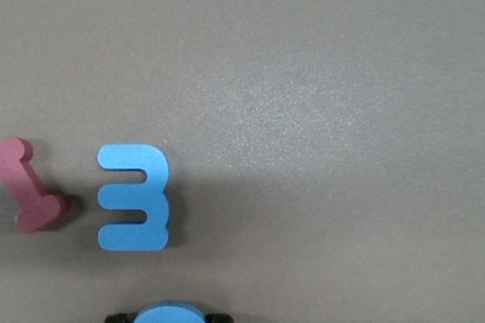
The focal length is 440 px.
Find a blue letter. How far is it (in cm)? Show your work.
Location: (146, 195)
Edge pixels: (98, 197), (165, 197)
Size in the image = 165 - 98 = 67 px
Physical size ≈ 2.2 cm
Depth = focal length · physical size / size in the image = 440 · 2.2 / 67 = 14.4 cm
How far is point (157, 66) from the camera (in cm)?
15.1
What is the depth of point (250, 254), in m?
0.154
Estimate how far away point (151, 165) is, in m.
0.145
